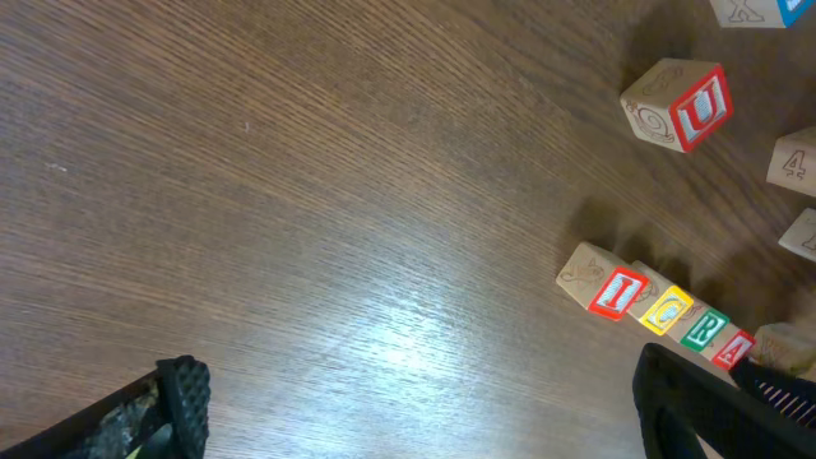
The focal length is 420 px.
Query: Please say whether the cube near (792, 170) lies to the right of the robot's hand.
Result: Yes.
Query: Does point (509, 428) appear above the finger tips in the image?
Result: No.
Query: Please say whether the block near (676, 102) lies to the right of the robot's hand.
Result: Yes.
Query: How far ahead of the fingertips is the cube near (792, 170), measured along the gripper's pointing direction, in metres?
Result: Looks like 0.171 metres.
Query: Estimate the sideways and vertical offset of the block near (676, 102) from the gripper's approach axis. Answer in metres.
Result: Shift 0.120 metres to the right and 0.043 metres up.
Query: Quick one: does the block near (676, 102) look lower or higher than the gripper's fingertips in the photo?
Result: The block near (676, 102) is higher in the photo.
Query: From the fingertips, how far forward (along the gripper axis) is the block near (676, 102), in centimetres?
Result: About 11.9 centimetres, forward only.
